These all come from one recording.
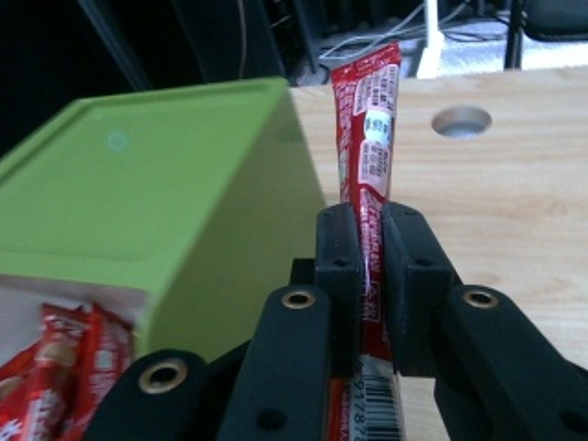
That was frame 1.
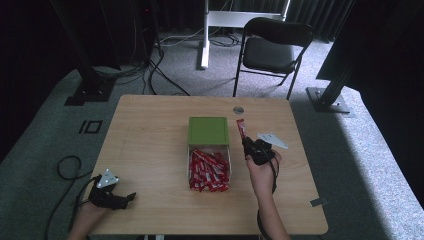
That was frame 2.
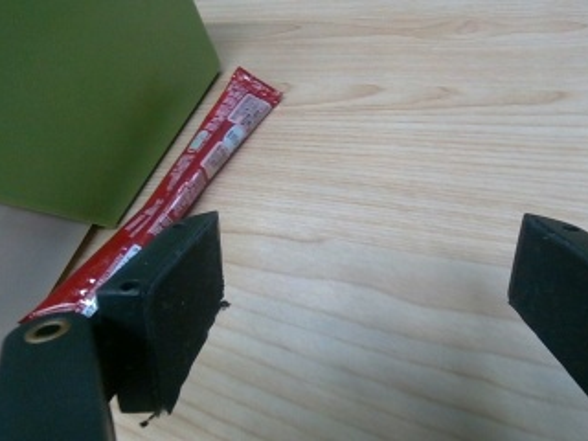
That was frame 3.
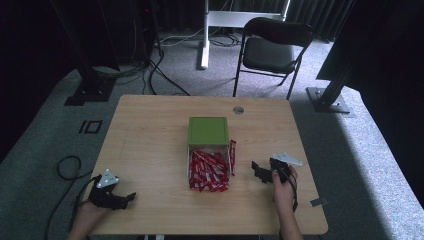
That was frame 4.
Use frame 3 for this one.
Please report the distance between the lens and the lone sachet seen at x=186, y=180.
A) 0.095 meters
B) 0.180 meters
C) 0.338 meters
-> B) 0.180 meters
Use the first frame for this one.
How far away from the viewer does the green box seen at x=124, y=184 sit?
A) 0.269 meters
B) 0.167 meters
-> B) 0.167 meters
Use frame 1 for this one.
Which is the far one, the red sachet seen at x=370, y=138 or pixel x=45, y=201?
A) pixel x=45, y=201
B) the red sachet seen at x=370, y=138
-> A) pixel x=45, y=201
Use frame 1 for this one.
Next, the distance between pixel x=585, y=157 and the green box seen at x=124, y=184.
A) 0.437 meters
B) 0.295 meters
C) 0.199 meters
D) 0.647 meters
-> B) 0.295 meters
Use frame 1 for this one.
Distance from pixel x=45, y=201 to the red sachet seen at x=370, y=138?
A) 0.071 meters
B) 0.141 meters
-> B) 0.141 meters
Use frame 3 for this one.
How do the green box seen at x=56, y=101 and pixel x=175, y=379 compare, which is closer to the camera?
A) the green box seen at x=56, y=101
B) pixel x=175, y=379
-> B) pixel x=175, y=379
